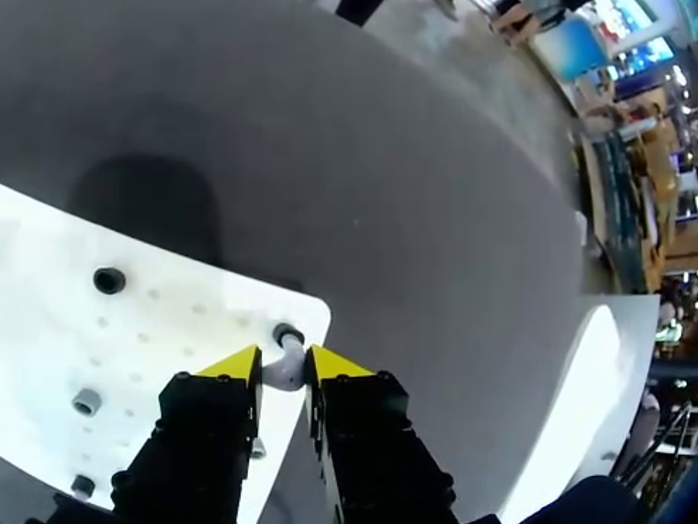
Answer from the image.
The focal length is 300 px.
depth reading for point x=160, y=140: 104 millimetres
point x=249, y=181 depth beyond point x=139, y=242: 25 millimetres
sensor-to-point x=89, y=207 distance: 90 millimetres
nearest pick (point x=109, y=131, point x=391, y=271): point x=109, y=131
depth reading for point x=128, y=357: 94 millimetres
